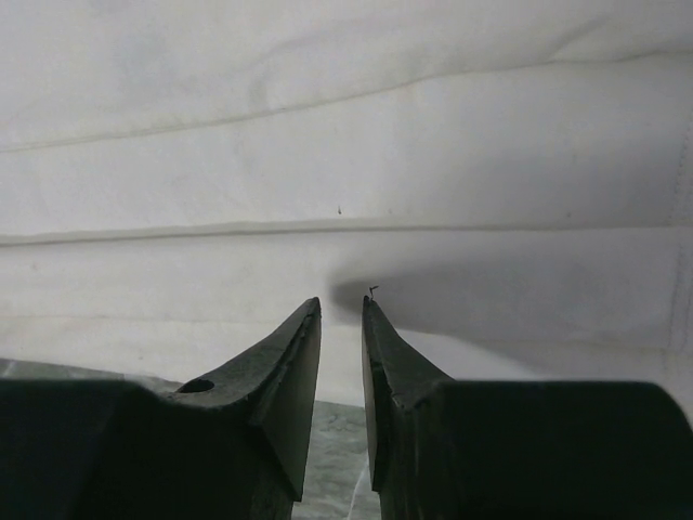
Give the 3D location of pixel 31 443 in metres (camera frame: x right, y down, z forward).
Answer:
(-0.024, 0.014, 0.031)

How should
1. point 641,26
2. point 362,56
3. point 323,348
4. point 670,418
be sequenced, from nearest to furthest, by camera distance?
point 670,418
point 641,26
point 362,56
point 323,348

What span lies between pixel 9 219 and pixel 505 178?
0.239 m

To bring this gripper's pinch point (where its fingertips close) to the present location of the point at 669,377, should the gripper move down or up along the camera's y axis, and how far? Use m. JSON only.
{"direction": "down", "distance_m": 0.021}

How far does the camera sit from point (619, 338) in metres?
0.140

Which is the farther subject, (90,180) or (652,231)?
(90,180)

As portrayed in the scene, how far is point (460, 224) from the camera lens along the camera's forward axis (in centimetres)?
14.2

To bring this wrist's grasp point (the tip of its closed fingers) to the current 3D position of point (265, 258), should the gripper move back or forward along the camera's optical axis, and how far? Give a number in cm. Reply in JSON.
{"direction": "forward", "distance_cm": 2.5}

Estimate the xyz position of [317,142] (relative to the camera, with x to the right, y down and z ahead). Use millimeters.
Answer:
(-13, -40, 147)

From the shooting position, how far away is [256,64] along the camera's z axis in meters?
0.143

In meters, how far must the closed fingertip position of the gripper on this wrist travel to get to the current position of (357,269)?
0.020

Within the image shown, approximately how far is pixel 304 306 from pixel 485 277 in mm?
63

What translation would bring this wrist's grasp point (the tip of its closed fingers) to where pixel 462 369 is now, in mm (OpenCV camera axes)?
(47, 25, 15)

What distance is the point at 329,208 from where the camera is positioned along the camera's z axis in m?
0.156

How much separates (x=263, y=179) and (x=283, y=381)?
0.302 feet

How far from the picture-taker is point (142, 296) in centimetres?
20.4

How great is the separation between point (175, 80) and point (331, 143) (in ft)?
0.211

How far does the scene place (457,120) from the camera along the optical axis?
0.130 metres

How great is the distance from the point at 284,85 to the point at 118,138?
8.1cm

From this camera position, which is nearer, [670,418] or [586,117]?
[670,418]

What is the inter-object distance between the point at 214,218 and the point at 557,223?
0.128 m

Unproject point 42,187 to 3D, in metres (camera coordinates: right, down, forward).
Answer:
(-0.148, -0.033, 0.199)

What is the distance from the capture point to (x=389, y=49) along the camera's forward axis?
0.127 m

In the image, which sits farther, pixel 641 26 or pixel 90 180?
pixel 90 180

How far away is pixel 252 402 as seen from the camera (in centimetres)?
6.8

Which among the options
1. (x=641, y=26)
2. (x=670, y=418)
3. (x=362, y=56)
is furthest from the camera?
(x=362, y=56)

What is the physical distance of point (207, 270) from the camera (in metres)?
0.186
